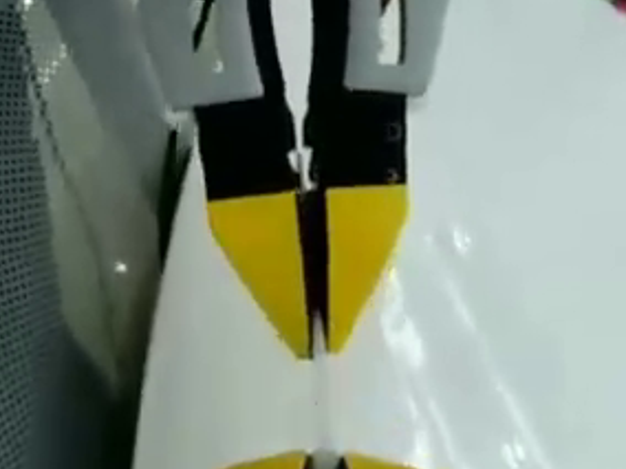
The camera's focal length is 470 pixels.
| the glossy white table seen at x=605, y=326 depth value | 11.3 in |
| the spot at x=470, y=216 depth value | 12.4 in |
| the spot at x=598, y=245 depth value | 13.5 in |
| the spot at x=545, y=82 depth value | 20.0 in |
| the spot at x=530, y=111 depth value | 17.5 in |
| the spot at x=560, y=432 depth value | 9.0 in |
